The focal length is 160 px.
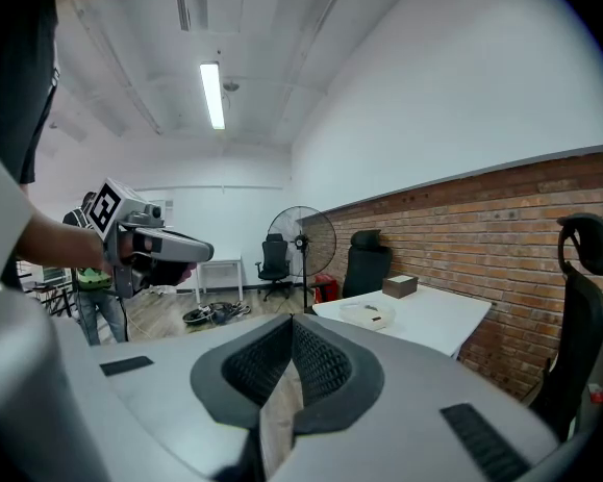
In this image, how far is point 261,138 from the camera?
9.864 ft

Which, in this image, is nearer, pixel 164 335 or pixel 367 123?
pixel 367 123

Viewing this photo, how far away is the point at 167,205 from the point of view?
8.417 ft

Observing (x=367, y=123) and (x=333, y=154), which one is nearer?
(x=367, y=123)

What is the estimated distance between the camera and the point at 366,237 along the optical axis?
137.4cm

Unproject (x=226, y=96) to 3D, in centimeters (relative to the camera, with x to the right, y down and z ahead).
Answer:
(-111.3, -221.5, 171.8)

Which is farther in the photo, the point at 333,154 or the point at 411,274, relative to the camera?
the point at 333,154

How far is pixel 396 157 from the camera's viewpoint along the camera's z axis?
3.277ft

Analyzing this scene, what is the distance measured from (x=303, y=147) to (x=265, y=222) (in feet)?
5.548

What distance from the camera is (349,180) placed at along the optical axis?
1.563 m

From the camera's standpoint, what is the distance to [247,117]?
229.0 centimetres

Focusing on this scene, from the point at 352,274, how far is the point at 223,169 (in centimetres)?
315.9

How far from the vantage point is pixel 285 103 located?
1974mm

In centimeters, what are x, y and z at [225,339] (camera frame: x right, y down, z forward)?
(-3.4, 4.6, 6.1)

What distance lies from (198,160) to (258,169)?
1.331 metres

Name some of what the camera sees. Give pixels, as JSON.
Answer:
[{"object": "ceiling strip light", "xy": [210, 96]}]

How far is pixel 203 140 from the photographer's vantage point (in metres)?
2.706

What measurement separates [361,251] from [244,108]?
284.2cm
